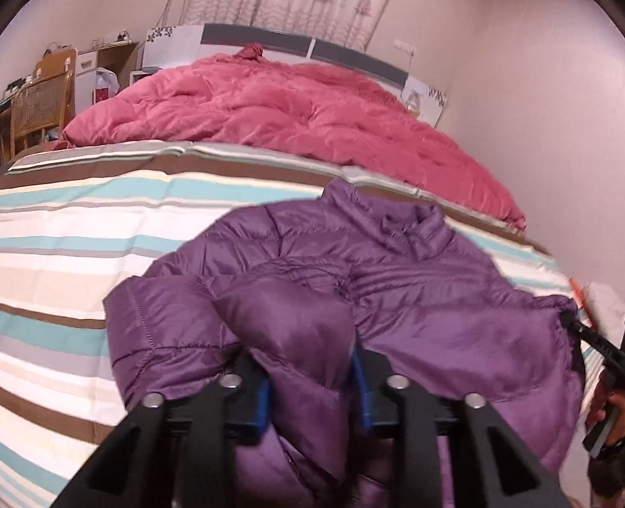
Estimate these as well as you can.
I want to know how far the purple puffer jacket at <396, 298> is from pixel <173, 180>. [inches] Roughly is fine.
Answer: 11 in.
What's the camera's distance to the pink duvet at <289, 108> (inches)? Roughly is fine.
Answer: 26 in.
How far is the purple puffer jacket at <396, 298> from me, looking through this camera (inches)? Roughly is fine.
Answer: 8 in.
